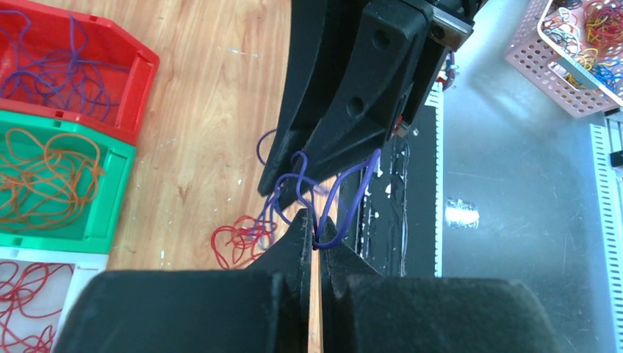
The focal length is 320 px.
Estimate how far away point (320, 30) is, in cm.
13.7
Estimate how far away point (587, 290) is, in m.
0.528
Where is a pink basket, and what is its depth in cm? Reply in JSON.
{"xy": [533, 55], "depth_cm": 54.8}
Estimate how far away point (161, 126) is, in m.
0.405
